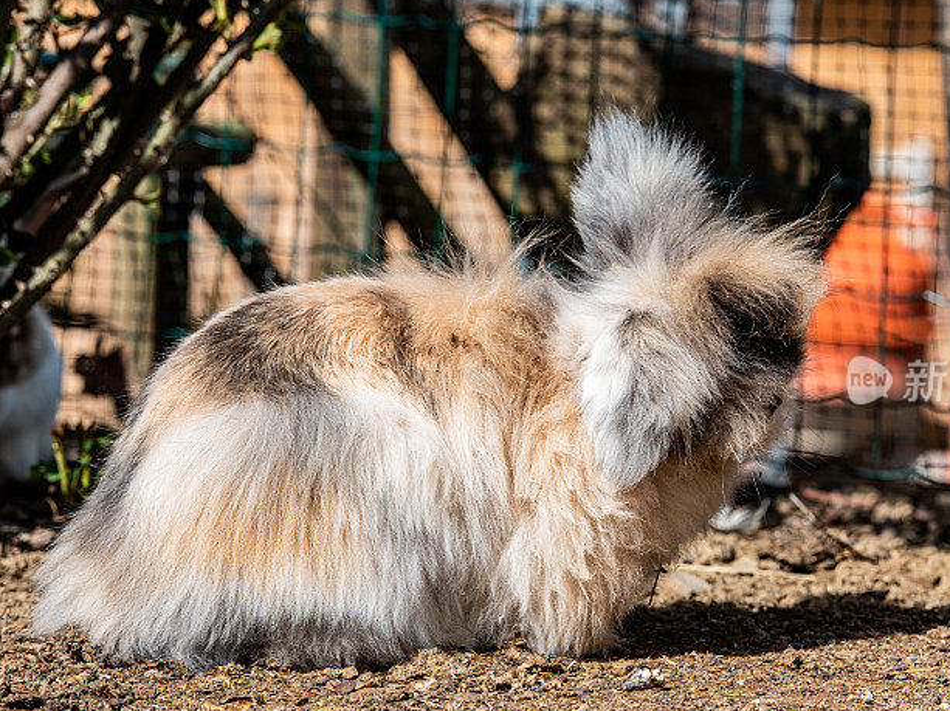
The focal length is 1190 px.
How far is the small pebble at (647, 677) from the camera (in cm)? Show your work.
Edge pixels: (625, 680), (664, 676)
Actual size ≈ 8.5 cm
Size in pixels = √((664 - 625)² + (680 - 676)²) = 39 px
Distance = focal length × actual size / size in pixels = 1190 × 8.5 / 39 = 259.4 cm
